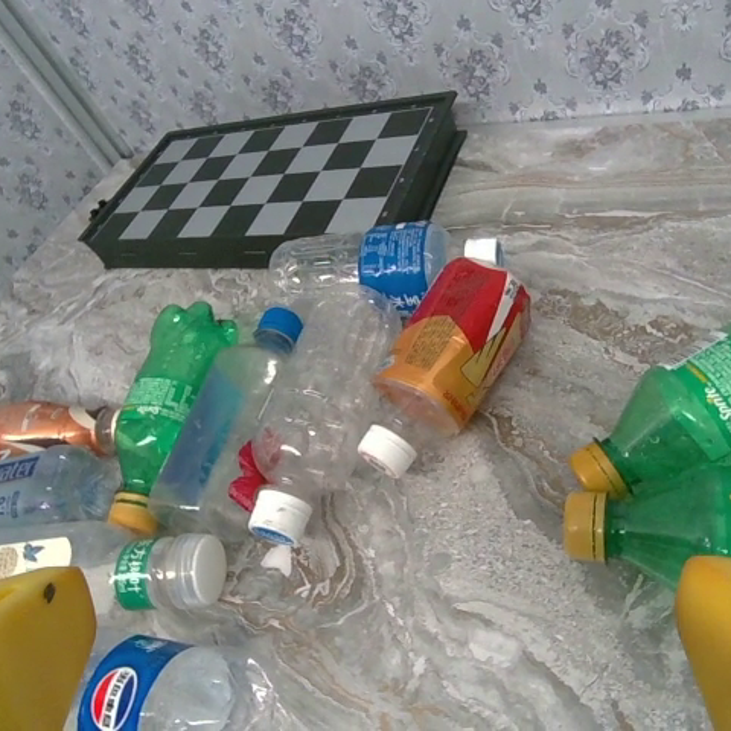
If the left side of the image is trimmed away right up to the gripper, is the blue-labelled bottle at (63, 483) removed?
yes
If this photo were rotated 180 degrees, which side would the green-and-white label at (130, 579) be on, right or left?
right
